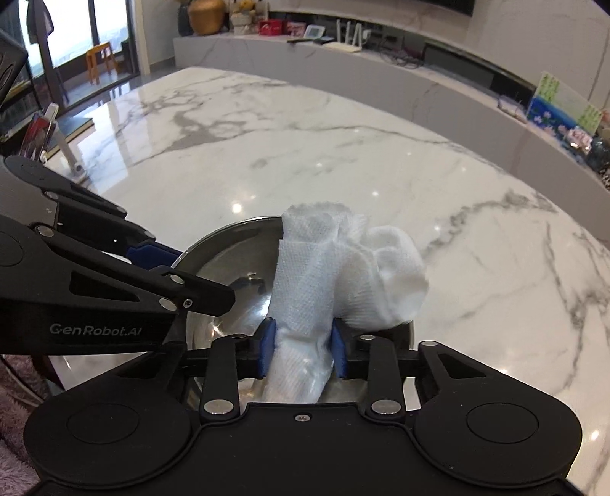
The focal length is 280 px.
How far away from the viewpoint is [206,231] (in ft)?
0.81

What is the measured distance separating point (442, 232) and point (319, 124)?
0.24 meters

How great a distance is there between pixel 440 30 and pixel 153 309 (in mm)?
1653

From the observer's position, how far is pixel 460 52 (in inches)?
40.11

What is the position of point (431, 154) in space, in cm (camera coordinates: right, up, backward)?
(18.5, 14.8, -36.6)

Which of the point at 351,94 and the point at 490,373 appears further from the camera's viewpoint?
the point at 351,94

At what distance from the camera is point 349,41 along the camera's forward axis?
125.5cm

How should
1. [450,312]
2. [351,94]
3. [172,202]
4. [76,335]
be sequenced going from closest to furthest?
1. [76,335]
2. [450,312]
3. [172,202]
4. [351,94]

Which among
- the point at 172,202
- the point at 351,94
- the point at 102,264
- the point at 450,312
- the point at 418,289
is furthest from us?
the point at 351,94

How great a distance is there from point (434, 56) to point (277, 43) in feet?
2.88

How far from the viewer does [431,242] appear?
0.26 m

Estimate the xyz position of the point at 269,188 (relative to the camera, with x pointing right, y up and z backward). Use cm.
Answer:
(-3.5, 7.1, -28.9)

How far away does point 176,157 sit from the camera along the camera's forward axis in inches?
12.74

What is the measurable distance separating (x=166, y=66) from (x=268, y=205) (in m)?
2.74

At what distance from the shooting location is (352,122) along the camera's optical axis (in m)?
0.40

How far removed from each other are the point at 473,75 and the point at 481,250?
1.43 metres

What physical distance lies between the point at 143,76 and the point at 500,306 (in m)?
2.98

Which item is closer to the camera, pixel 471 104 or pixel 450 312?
pixel 450 312

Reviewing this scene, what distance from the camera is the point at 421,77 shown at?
1.04 meters

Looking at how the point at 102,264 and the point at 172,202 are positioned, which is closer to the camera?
the point at 102,264

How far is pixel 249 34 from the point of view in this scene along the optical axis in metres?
1.48

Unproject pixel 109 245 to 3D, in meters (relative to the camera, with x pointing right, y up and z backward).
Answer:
(-0.101, 0.006, -0.124)

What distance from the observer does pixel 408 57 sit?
3.942 feet
